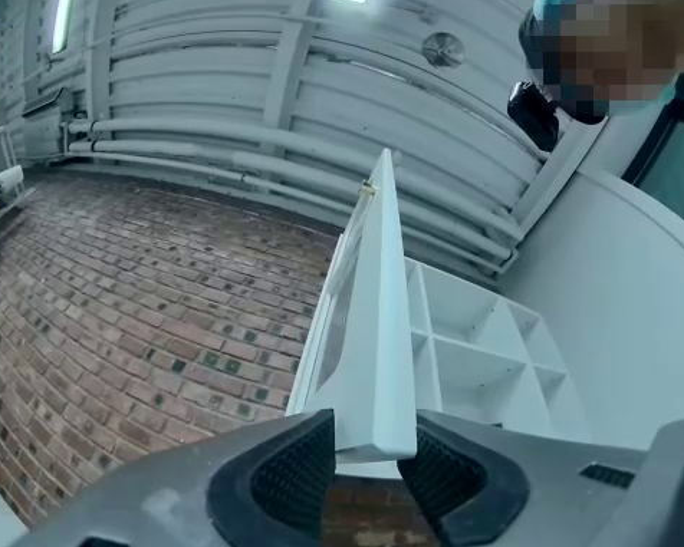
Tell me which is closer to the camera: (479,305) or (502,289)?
(479,305)

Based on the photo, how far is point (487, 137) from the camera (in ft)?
3.916

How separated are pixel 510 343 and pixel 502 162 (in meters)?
1.353

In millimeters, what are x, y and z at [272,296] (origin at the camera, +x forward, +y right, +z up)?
(833, -274, -86)

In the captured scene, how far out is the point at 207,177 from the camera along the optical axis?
53.85 inches

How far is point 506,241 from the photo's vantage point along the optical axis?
51.61 inches

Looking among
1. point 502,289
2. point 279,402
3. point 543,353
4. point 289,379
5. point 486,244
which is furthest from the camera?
point 502,289

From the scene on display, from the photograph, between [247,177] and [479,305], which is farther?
[247,177]

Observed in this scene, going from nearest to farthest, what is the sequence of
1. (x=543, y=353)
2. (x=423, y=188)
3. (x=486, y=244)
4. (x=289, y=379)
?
(x=289, y=379) → (x=543, y=353) → (x=423, y=188) → (x=486, y=244)

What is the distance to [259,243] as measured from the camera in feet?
3.461

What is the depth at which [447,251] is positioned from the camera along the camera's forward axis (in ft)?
4.812

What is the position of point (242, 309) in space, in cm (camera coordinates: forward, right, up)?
(75.0, -36.4, -12.3)

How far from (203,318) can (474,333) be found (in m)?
1.078

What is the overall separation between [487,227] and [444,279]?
107.6 cm

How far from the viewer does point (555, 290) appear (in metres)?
0.982

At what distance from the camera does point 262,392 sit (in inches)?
21.80

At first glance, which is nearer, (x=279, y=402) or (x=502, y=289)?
(x=279, y=402)

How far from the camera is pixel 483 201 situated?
4.777 feet

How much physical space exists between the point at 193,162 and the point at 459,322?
1.792 m

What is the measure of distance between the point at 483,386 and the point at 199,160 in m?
1.934

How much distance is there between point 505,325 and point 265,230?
120.9cm

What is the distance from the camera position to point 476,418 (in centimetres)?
57.0

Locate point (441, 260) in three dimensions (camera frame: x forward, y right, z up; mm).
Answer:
(1487, 721, 107)
